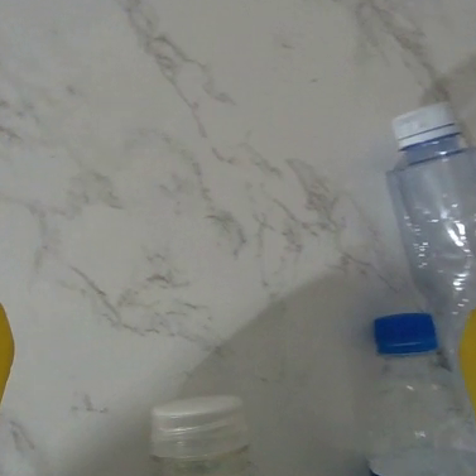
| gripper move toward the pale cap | 0.014 meters to the left, 0.110 meters down, 0.048 meters forward |
